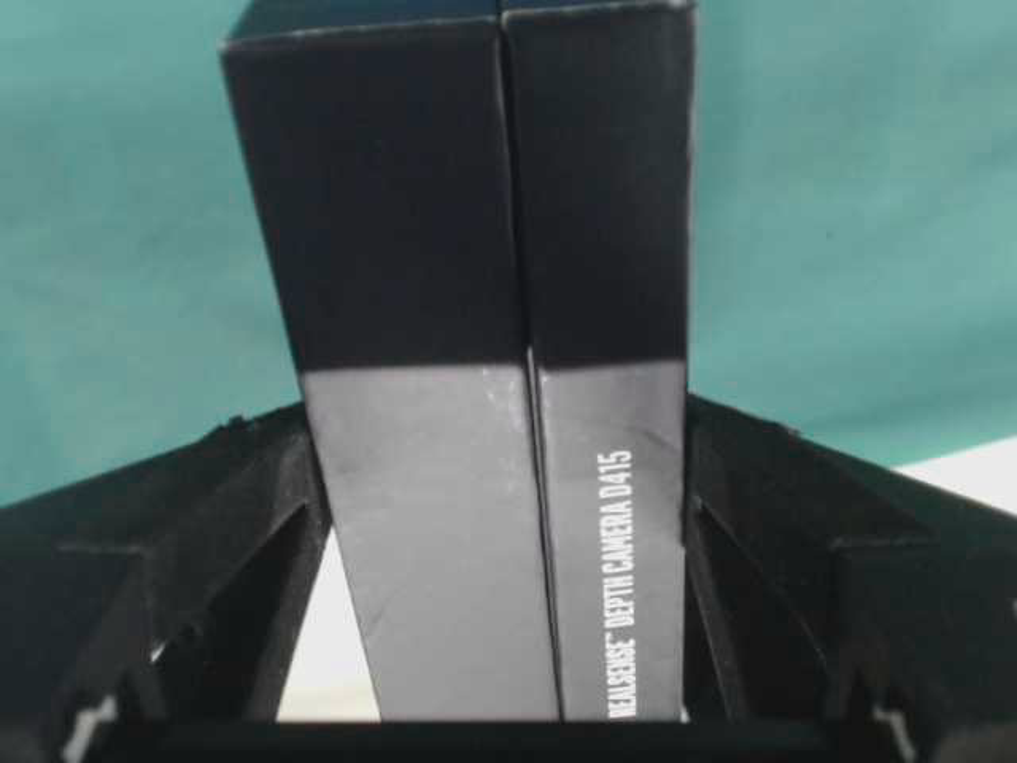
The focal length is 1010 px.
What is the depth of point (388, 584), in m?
0.158
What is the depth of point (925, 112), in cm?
36.3
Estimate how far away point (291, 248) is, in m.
0.126
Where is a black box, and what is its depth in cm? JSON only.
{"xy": [369, 107], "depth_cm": 11.6}
